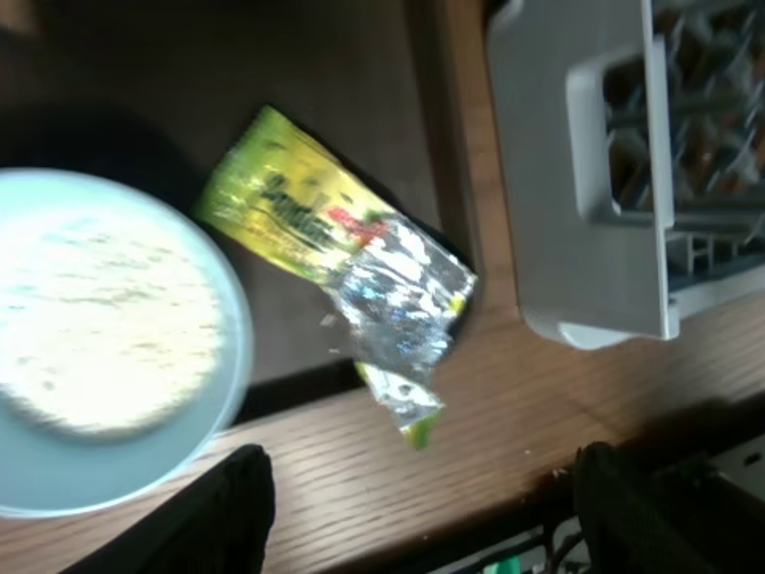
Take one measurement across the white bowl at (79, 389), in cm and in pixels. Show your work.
Physical size ≈ 11.7 cm
Endpoints: (79, 174), (79, 512)
Apparent size = 512 - 174 = 338 px
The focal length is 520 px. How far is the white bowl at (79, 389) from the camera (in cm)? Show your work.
Distance from the camera = focal length · physical size / apparent size = 520 · 11.7 / 338 = 18.0 cm
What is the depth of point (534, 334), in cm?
29.7
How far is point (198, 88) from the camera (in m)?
0.21
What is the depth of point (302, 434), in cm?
26.0
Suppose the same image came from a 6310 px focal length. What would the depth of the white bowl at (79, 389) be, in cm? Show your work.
Distance from the camera = focal length · physical size / apparent size = 6310 · 11.7 / 338 = 218.4 cm
